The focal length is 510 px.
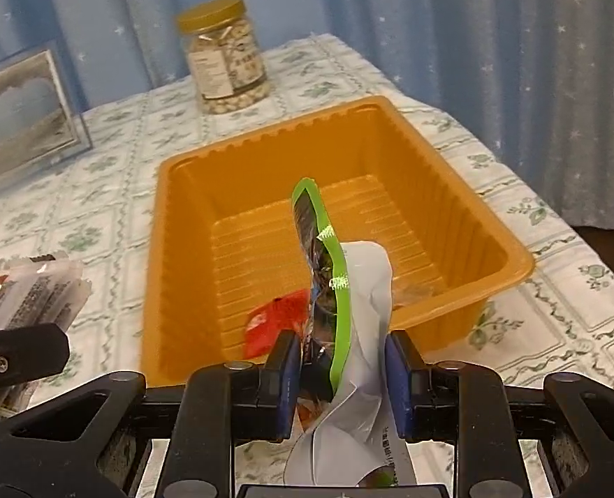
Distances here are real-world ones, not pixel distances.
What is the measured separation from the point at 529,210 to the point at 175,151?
1.342 feet

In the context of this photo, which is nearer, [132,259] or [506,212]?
[506,212]

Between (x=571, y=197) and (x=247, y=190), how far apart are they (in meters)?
1.181

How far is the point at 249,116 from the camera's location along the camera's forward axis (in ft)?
2.101

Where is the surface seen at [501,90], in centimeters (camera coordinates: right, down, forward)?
(40.1, -32.7, 99.7)

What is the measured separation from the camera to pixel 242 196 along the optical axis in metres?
0.468

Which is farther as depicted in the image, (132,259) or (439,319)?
(132,259)

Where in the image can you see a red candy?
[271, 325]

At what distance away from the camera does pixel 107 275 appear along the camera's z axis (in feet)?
1.480

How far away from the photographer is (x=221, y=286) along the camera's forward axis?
402mm

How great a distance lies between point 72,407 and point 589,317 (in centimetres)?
29.9

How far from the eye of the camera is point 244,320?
1.205 feet

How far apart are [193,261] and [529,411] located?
33.0cm

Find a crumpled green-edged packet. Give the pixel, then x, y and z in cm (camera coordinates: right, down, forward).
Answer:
(327, 287), at (0.5, 1.0, 13.9)

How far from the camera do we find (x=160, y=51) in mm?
858

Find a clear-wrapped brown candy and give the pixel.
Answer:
(418, 290)

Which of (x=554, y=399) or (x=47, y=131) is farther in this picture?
(x=47, y=131)

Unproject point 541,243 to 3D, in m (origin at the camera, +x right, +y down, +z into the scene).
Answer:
(0.168, -0.003, 0.350)

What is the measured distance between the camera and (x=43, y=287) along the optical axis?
0.610 ft

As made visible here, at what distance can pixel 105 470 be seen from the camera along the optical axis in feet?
0.219
